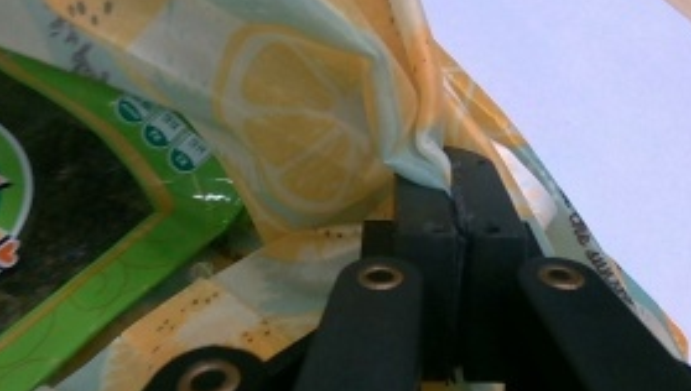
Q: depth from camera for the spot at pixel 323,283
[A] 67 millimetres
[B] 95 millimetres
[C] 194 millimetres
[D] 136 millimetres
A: [B]
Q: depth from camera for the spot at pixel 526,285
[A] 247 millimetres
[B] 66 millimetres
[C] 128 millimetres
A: [B]
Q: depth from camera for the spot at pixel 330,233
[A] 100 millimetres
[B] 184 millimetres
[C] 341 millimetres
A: [A]
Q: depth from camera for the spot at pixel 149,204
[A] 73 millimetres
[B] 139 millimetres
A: [B]
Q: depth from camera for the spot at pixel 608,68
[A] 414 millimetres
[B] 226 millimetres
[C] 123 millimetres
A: [B]
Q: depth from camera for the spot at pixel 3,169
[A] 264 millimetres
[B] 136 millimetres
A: [B]
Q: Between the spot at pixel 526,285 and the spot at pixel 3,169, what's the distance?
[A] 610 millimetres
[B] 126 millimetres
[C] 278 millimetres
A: [B]
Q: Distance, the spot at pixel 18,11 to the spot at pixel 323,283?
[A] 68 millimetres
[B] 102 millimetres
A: [A]
